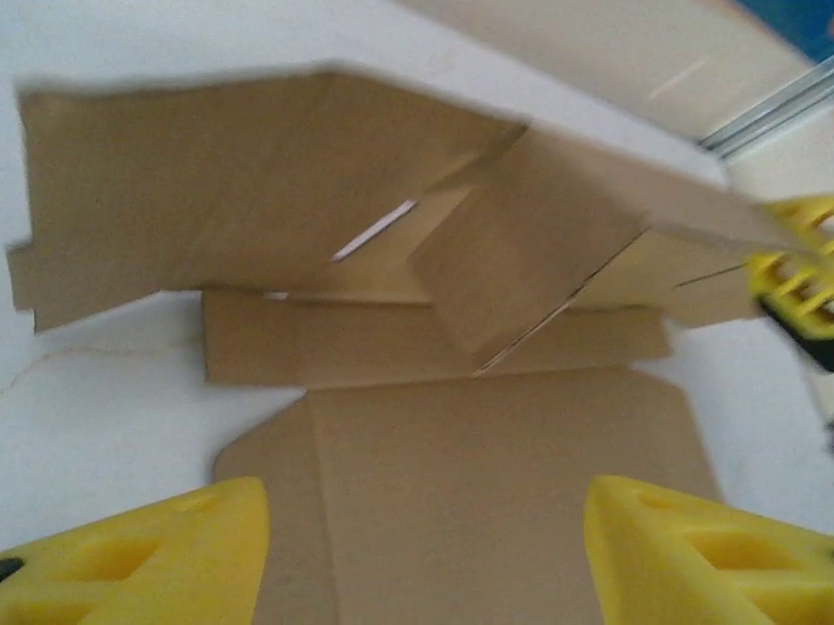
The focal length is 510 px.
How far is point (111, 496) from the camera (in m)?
0.191
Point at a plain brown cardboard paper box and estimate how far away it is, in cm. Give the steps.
Position in the image: (232, 182)
Edge pixels: (28, 188), (790, 246)
Size in the image = √((790 − 28)² + (246 − 188)²) = 764 px
Physical size ≈ 20.6 cm
Depth = focal length × physical size / size in the image = 510 × 20.6 / 764 = 13.8 cm
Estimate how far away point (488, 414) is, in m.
0.301
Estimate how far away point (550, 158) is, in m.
0.124
